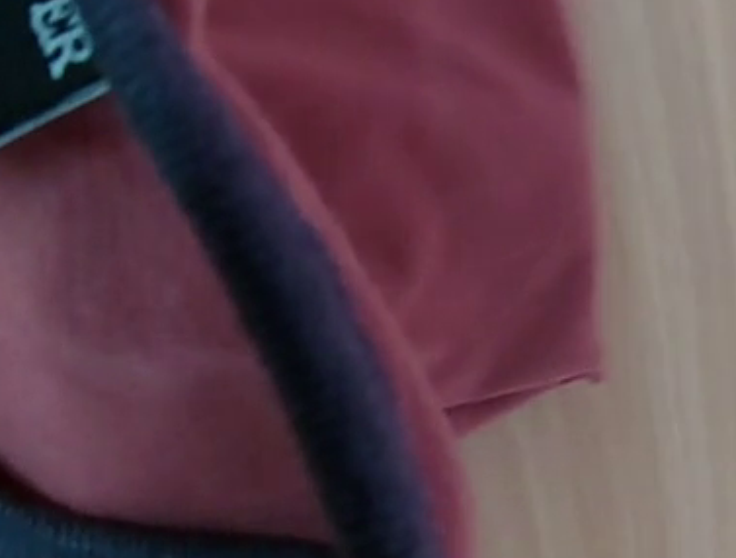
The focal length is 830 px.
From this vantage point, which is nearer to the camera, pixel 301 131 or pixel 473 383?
pixel 301 131

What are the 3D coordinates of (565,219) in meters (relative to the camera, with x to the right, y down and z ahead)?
(0.064, -0.020, 0.264)

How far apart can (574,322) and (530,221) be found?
0.145ft

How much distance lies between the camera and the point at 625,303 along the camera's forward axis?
0.308 meters

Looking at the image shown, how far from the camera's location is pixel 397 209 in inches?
8.81

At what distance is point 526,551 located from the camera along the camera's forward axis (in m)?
0.293

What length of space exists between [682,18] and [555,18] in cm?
9.1

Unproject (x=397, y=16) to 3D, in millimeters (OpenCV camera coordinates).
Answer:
(7, -75, 225)

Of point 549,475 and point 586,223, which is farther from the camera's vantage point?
point 549,475

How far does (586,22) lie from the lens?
11.02 inches

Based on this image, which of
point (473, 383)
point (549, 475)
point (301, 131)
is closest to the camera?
point (301, 131)

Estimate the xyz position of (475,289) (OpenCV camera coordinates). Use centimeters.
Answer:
(3.2, 0.3, 24.5)

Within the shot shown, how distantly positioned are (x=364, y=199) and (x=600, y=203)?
0.112m

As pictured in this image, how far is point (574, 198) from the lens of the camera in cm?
26.5

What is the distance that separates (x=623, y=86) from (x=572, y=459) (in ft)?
0.470

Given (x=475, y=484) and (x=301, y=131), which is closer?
(x=301, y=131)

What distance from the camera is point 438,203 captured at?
0.232m

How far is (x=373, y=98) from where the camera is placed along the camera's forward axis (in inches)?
8.68

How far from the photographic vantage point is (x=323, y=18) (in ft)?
0.701

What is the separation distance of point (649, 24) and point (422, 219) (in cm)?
14.6

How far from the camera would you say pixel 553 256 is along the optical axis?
263 millimetres

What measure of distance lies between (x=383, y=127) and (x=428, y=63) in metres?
0.027

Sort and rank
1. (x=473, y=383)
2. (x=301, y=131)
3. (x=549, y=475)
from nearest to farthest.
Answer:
(x=301, y=131) < (x=473, y=383) < (x=549, y=475)
